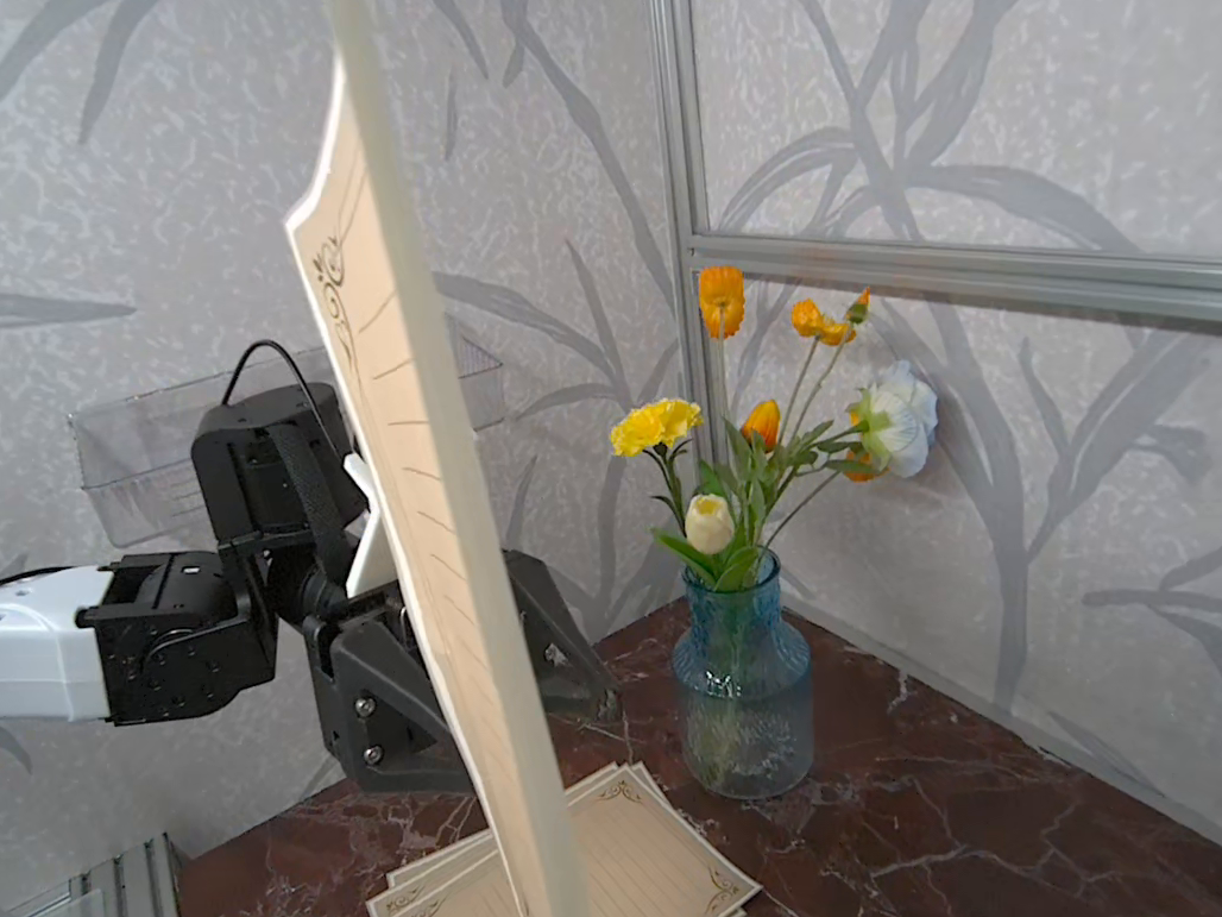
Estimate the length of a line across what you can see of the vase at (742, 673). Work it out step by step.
Real span ≈ 18.4 cm
Edge pixels: (731, 591), (759, 796)
Span in the image = √((759 − 731)² + (796 − 591)²) = 207 px
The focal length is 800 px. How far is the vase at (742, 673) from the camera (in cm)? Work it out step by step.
Distance from the camera = focal length × real span / span in the image = 800 × 18.4 / 207 = 71.1 cm
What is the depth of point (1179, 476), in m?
0.585
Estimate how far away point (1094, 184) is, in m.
0.564
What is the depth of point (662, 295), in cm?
94.0
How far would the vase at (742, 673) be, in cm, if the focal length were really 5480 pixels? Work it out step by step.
Distance from the camera = focal length × real span / span in the image = 5480 × 18.4 / 207 = 487.1 cm
